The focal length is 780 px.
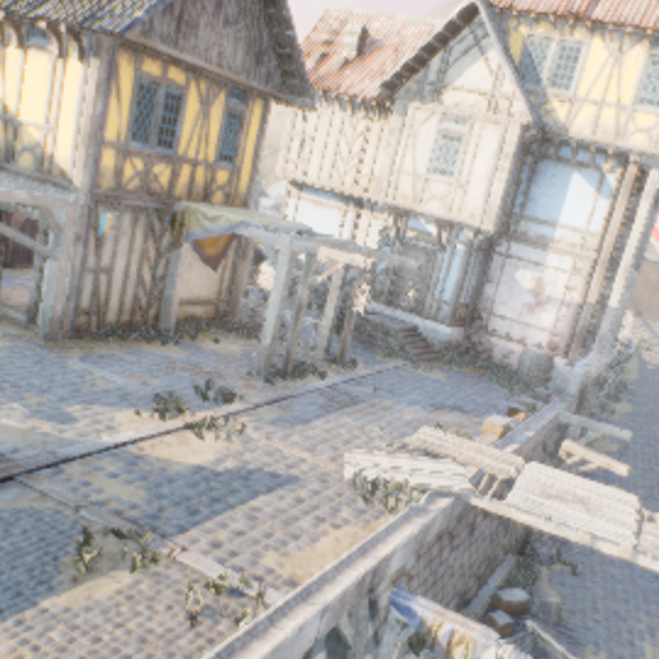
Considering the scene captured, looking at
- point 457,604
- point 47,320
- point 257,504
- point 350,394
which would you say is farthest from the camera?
point 350,394

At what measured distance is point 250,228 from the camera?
671 inches

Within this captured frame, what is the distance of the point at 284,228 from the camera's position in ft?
56.5

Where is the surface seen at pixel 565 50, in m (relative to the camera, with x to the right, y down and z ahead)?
(6.49, -7.57, 21.65)

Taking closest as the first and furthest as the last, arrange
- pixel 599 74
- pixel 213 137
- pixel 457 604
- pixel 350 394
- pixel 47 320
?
1. pixel 457 604
2. pixel 47 320
3. pixel 350 394
4. pixel 213 137
5. pixel 599 74

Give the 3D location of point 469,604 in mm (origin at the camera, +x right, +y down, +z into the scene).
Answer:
(2789, 5446, 14945)

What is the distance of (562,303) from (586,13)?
7784mm

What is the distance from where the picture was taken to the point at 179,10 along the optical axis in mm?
16044

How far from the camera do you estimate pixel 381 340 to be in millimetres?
22450

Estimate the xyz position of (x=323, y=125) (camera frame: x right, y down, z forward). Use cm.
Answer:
(-14, -667, 2650)

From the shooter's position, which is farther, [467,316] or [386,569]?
[467,316]

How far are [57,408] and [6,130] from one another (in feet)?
22.4

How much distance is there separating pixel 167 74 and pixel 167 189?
2.38 metres

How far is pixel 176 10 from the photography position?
15.9 metres

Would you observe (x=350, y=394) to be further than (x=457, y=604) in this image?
Yes

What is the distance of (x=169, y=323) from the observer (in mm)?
18283

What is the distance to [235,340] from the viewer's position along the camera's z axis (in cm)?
1955

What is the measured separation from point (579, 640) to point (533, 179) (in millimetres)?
13092

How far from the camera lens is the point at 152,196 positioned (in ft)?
56.3

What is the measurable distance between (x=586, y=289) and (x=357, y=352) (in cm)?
691

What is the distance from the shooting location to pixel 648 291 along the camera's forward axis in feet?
177

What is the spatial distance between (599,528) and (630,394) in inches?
826

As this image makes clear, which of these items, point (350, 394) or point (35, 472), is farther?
point (350, 394)
